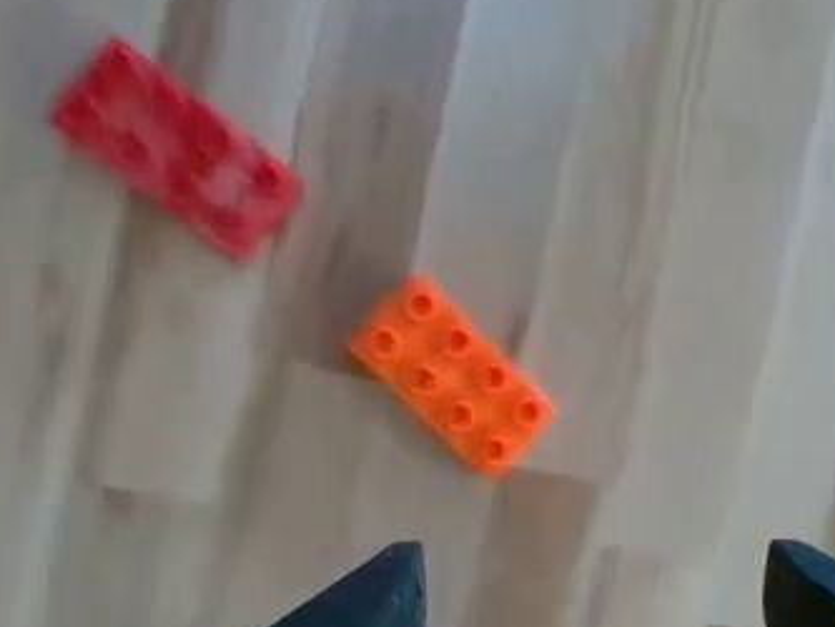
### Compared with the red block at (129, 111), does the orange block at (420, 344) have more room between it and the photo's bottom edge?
No.

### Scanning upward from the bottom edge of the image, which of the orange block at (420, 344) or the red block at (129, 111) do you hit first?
The orange block.

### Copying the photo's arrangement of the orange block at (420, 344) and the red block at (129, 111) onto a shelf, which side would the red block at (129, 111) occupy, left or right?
Left.

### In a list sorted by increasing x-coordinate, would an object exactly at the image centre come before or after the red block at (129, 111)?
After.

